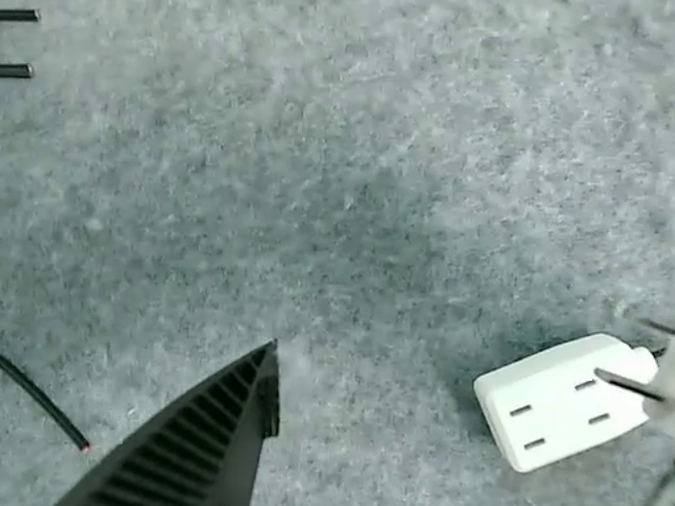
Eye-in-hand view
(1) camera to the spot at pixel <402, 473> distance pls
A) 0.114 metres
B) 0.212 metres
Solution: B) 0.212 metres
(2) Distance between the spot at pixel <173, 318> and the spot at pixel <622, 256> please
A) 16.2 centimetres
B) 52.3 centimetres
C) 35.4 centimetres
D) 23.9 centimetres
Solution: A) 16.2 centimetres
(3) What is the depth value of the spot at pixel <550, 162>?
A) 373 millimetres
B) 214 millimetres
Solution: B) 214 millimetres
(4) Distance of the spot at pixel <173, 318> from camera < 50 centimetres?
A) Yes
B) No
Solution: A) Yes
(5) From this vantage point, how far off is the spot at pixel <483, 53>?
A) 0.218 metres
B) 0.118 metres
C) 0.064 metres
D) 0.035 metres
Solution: A) 0.218 metres
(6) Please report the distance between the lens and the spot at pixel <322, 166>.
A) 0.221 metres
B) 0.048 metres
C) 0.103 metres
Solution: A) 0.221 metres
